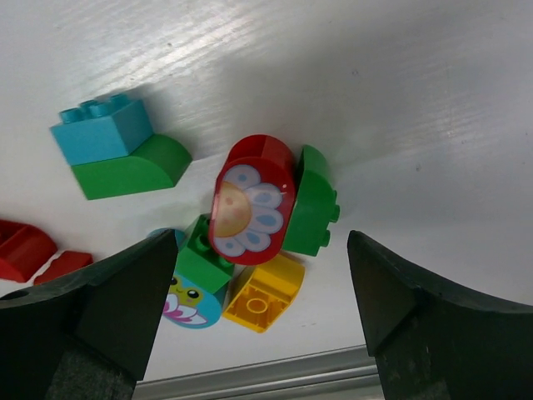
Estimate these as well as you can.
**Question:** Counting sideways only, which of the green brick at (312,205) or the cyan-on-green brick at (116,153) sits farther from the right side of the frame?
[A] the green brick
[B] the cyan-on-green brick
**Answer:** [B] the cyan-on-green brick

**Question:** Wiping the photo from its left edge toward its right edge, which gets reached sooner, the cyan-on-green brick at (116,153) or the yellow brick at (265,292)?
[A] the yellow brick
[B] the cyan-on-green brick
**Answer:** [B] the cyan-on-green brick

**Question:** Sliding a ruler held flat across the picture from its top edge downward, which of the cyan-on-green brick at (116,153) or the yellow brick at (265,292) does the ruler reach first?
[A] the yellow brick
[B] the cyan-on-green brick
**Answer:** [B] the cyan-on-green brick

